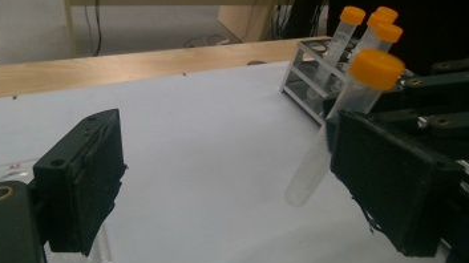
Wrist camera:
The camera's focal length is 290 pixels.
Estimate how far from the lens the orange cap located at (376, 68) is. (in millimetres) Roughly 130 millimetres from the viewpoint.
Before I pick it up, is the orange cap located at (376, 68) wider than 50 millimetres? no
